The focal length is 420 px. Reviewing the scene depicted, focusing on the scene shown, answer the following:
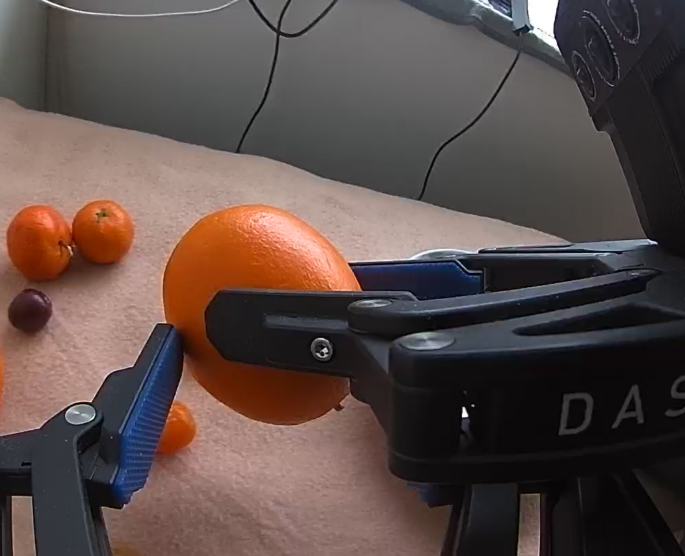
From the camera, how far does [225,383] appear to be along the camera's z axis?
0.373ft

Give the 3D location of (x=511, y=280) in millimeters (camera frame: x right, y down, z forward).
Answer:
(57, 2, 134)

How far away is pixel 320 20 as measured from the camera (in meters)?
0.374

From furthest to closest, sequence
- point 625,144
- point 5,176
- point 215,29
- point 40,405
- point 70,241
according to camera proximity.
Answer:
point 215,29 > point 5,176 > point 70,241 > point 40,405 > point 625,144

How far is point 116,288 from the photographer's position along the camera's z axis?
210mm

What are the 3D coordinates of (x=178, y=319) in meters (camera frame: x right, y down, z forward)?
(-0.046, 0.013, 0.114)

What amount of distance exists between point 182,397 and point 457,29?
446 mm

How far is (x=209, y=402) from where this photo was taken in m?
0.193

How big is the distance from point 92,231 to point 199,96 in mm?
282

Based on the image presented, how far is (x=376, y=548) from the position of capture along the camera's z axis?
17.0 cm

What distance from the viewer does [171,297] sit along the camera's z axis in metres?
0.115

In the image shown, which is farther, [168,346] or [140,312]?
[140,312]

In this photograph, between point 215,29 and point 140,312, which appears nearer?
point 140,312

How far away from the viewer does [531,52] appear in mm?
426

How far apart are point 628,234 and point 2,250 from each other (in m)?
0.946

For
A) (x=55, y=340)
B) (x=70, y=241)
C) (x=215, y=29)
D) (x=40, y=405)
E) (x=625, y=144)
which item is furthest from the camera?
(x=215, y=29)

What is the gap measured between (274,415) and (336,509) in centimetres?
9.4

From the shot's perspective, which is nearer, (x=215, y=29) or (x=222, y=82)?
(x=215, y=29)

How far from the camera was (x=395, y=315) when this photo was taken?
69 millimetres

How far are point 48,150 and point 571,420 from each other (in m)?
0.340

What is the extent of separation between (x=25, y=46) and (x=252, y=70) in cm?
25.8

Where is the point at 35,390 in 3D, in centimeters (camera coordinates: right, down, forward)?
(-13.8, 5.8, 15.3)

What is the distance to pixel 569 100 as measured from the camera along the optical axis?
0.480m
